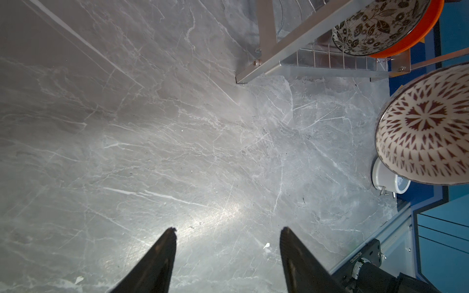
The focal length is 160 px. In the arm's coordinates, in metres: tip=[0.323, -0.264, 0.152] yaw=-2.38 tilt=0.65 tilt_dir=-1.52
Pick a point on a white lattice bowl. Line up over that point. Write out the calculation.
White lattice bowl: pixel (422, 129)
Where the gripper would land: (183, 186)
Gap right in the image ≈ 0.245 m
Gap up in the image ≈ 0.066 m
Image right, in the arm's axes = (cos(yaw), sin(yaw)) = (cos(-2.38), sin(-2.38)) = (-0.724, -0.690)
Image up, in the arm's axes = (-sin(yaw), cos(yaw)) = (0.690, -0.724)
Move = gap right · image right + gap up · image up = 0.245 · (-0.724, -0.690) + 0.066 · (0.690, -0.724) = (-0.132, -0.217) m
Goal = tip + move = (0.323, -0.264) + (-0.132, -0.217) = (0.191, -0.481) m
Distance to move = √((-0.132)² + (-0.217)²) = 0.254 m
Lined up already (within 0.02 m)? 0.254 ≥ 0.02, so no
